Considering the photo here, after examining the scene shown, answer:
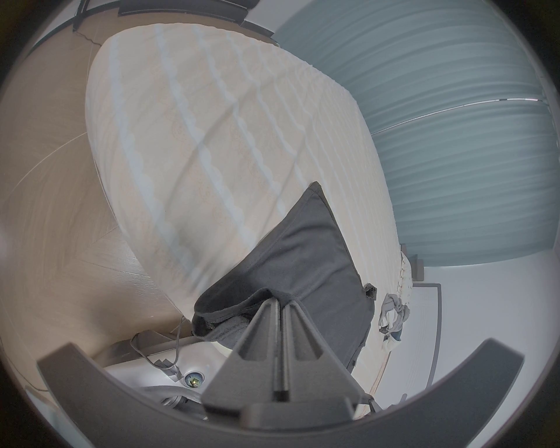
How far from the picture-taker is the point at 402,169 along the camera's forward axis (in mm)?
1182

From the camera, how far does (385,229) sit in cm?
79.1

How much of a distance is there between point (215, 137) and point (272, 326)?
0.209m

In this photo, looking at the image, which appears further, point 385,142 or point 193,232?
point 385,142

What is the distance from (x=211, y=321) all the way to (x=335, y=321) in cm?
30.6

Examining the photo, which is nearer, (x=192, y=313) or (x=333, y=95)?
(x=192, y=313)

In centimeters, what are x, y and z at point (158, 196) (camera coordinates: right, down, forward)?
(-12.3, -2.8, 12.7)

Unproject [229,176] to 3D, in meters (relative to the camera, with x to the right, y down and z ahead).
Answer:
(-0.063, -0.060, 0.182)

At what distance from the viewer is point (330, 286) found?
30.4 centimetres

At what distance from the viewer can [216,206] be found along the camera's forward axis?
16.8 centimetres

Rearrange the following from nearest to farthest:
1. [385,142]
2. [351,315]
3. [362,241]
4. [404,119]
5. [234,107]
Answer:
[234,107], [351,315], [362,241], [404,119], [385,142]

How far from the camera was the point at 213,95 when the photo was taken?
0.550ft

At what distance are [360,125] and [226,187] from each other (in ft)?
3.302

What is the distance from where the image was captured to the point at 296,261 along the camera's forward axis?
0.238 metres

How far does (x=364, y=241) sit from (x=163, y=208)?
1.836ft

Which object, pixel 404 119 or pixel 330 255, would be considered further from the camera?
pixel 404 119

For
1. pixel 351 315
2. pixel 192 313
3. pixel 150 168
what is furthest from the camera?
pixel 351 315

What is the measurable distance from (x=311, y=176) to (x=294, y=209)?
0.328 feet

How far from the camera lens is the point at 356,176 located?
0.520 meters

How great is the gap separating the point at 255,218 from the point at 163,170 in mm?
124

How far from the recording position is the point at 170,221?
0.135 m

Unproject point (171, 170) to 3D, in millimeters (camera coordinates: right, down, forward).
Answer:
(-115, -57, 135)

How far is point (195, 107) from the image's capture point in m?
0.151
